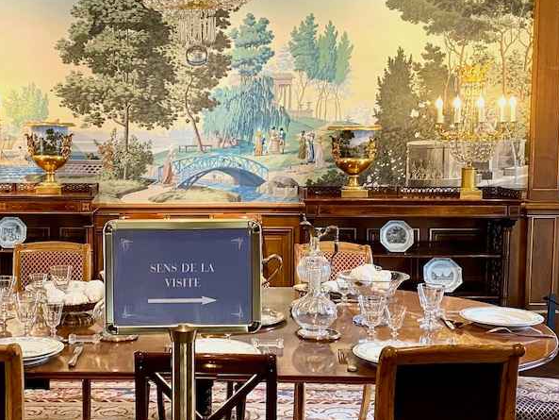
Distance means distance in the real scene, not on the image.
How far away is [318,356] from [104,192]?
376 centimetres

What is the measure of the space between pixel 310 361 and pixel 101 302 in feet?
3.55

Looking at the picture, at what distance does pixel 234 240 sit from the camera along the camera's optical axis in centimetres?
175

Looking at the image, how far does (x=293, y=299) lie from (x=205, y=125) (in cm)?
276

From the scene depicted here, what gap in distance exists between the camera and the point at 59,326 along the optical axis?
11.6 ft

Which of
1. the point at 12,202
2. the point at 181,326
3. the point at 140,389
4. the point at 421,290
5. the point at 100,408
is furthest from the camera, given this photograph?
the point at 12,202

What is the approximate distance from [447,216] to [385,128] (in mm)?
876

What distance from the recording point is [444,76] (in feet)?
22.4

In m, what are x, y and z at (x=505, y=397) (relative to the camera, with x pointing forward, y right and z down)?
(2.70, 0.66, 0.55)

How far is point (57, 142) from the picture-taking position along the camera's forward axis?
6.39m

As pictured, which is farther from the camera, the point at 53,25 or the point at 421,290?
the point at 53,25

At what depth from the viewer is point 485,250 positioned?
6.73 meters

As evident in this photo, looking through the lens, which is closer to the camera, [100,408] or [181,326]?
[181,326]

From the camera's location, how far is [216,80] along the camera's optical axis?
6.66 m

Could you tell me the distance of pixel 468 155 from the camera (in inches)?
271

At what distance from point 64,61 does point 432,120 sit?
2.79m

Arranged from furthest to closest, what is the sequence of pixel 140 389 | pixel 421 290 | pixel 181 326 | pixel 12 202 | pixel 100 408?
pixel 12 202 → pixel 100 408 → pixel 421 290 → pixel 140 389 → pixel 181 326

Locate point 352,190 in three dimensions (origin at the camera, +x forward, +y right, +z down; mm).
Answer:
(6510, 514, -142)

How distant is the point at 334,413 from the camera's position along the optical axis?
5.01 m

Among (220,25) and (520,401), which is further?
(220,25)

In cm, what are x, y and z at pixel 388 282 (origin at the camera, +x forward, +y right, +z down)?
(380, 45, 31)

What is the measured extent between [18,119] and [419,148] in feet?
9.93

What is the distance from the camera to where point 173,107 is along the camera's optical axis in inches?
261
